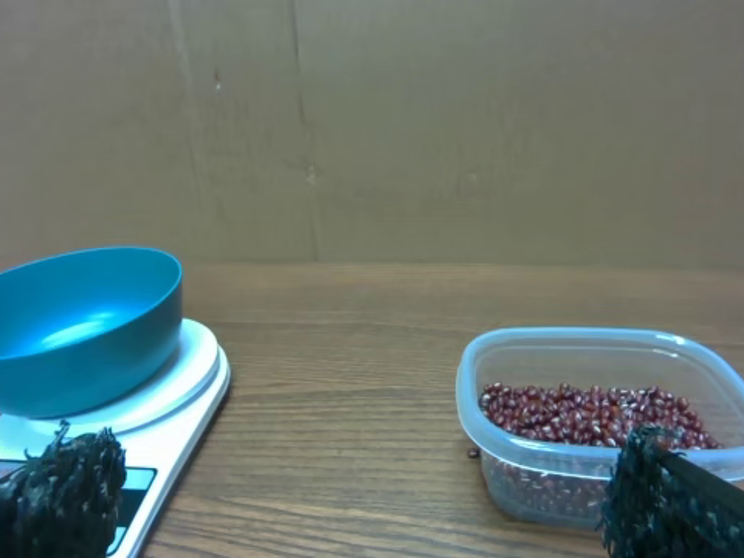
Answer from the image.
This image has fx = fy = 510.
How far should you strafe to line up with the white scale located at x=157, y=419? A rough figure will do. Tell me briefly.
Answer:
Best guess: 150 millimetres left.
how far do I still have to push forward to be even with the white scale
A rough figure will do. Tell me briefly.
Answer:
202 millimetres from the fingertips.
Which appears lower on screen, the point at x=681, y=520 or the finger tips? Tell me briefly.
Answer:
The point at x=681, y=520 is lower in the image.
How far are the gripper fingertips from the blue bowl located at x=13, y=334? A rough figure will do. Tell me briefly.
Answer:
It's 414 millimetres.
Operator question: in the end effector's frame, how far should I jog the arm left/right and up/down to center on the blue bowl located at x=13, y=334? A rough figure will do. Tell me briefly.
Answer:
You'd move 287 millimetres left and 135 millimetres down.
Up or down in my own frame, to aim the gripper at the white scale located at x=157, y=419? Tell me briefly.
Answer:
Shift down.
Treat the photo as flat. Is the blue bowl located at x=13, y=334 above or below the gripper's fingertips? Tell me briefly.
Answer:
The blue bowl located at x=13, y=334 appears above the gripper's fingertips in the photo.
